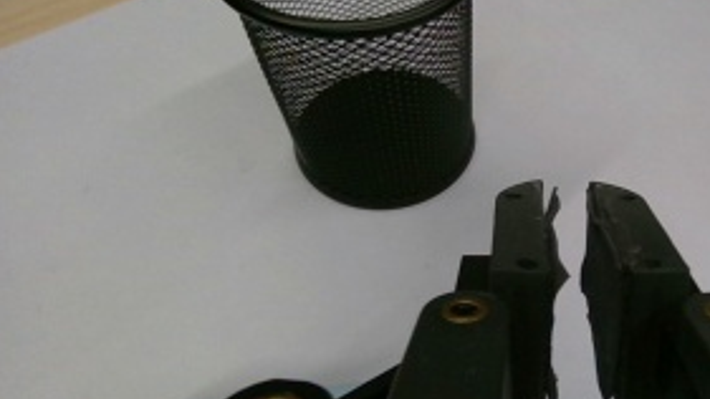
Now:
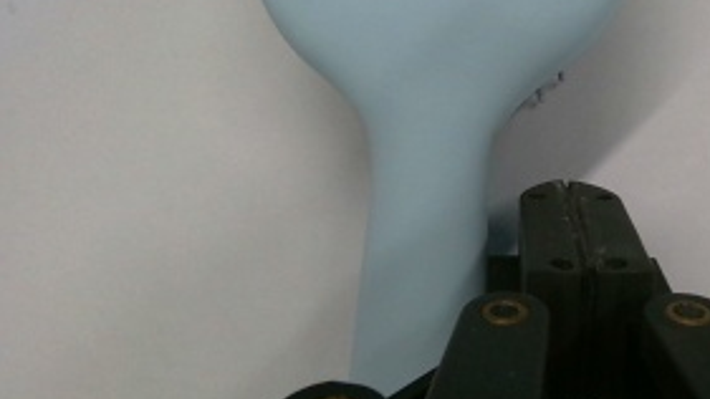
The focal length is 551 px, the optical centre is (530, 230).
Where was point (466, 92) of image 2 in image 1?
out of view
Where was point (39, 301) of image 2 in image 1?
out of view
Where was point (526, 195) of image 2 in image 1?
on the gripper
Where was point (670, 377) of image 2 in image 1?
on the gripper
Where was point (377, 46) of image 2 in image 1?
out of view
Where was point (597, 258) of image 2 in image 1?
on the gripper
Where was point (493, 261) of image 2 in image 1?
on the gripper
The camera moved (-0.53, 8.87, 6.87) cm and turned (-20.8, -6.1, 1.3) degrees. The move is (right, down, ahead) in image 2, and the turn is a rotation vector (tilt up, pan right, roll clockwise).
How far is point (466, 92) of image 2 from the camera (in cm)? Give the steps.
In image 1: out of view, so can't triangulate
Estimated depth ≈ 9.3 cm
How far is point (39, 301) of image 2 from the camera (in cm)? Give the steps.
In image 1: out of view, so can't triangulate
Estimated depth ≈ 11.8 cm
